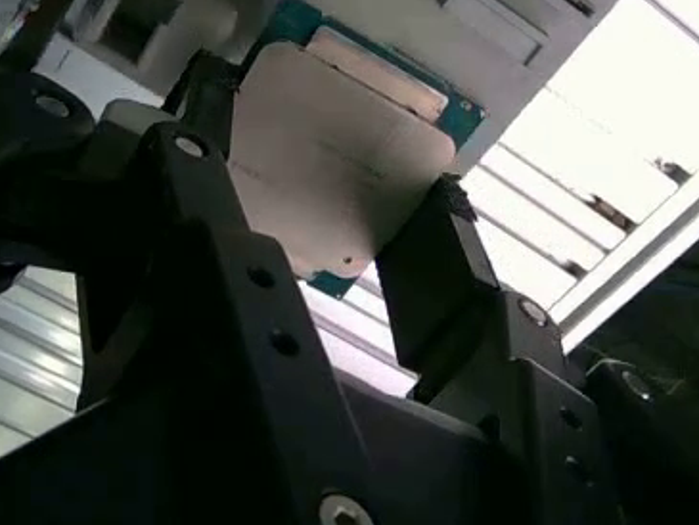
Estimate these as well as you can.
Measure the straight-line distance from pixel (280, 319) to pixel (569, 409). I need it in meters. Number only.
Answer: 0.042
Estimate the distance from the camera to pixel (659, 420). I need it in meters. Number only.
Answer: 0.115
closer to camera: pixel (575, 336) or pixel (280, 319)?
Answer: pixel (280, 319)
Farther one, pixel (569, 409) or pixel (418, 261)?
Answer: pixel (418, 261)
Straight-line distance, pixel (659, 420) to pixel (575, 336)? I need it in meters. Number only.
Answer: 0.396
Give the depth of pixel (569, 14) relative to the camera. I need it in meters. Number only.
Answer: 0.350
